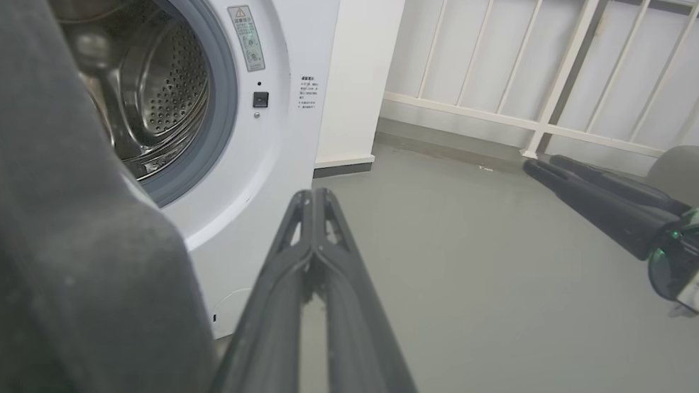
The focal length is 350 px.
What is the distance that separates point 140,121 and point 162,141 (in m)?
0.038

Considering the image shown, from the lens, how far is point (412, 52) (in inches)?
67.63

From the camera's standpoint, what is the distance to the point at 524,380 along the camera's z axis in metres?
0.735

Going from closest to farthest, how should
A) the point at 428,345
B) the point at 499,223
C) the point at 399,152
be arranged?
the point at 428,345, the point at 499,223, the point at 399,152

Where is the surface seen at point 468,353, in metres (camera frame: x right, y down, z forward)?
(0.247, 0.330, 0.765)

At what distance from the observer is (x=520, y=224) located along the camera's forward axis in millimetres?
1267

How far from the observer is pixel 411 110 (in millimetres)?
1883

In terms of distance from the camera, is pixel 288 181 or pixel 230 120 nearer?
pixel 230 120

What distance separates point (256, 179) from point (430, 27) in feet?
4.723

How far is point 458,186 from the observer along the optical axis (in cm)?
142.8

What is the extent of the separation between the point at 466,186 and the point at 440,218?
31.0 centimetres

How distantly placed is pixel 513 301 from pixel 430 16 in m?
1.294

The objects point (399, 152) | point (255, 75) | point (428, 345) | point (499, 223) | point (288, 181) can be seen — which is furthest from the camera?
point (399, 152)

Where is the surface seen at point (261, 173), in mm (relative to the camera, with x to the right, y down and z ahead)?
(-137, -35, 529)

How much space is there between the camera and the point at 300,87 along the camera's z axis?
0.481 meters

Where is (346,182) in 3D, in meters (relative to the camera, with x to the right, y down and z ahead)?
(-0.013, -0.050, 1.293)

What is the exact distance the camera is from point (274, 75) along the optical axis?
46.7 centimetres

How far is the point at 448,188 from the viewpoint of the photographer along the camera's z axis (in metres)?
1.404

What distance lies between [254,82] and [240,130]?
0.072 meters

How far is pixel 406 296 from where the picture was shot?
0.870 m

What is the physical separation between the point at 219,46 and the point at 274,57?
7.4 cm

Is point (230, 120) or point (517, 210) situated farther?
point (517, 210)

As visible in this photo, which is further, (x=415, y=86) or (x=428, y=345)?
(x=415, y=86)
